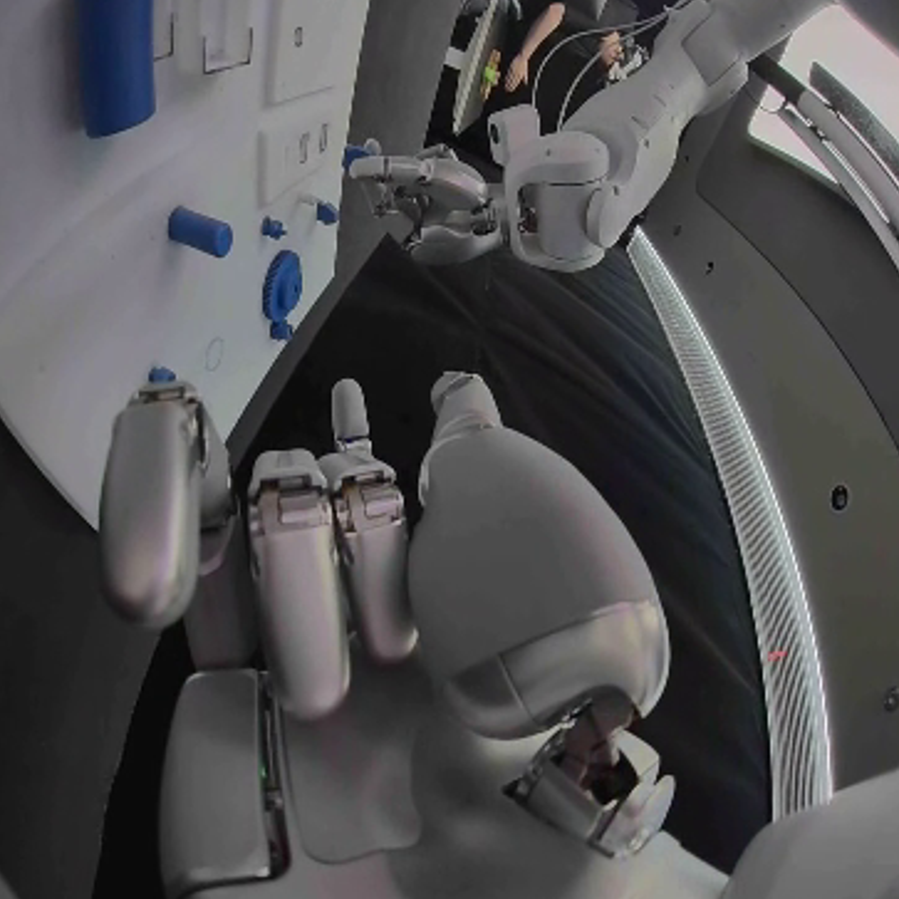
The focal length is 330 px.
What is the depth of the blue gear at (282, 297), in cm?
27.1
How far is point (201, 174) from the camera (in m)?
0.146
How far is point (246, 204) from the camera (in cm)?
20.3
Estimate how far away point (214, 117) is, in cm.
13.7
